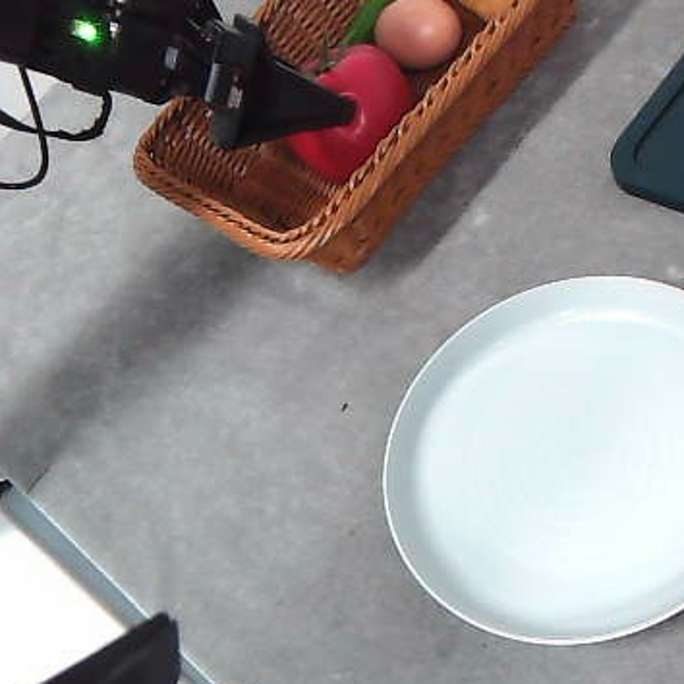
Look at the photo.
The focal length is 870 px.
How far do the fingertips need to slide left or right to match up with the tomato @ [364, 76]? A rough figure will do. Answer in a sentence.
Laterally, the tomato @ [364, 76] lies away from the gripper tips by 2 inches left.
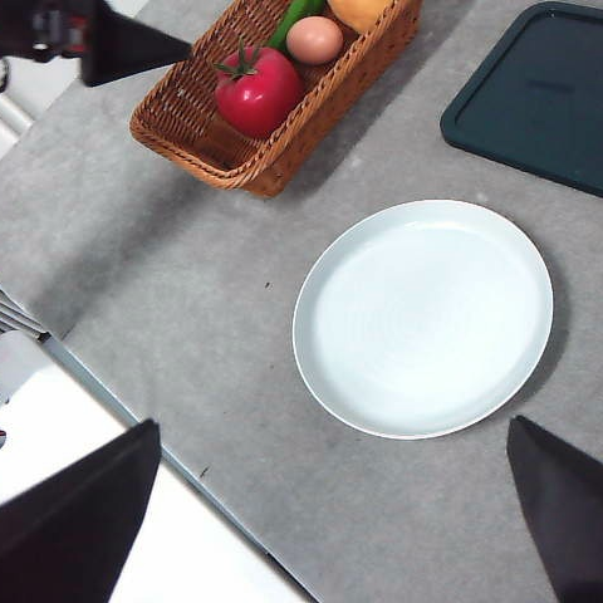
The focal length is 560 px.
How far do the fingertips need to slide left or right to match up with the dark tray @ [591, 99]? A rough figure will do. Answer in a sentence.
Laterally, the dark tray @ [591, 99] lies away from the gripper tips by 8 inches right.
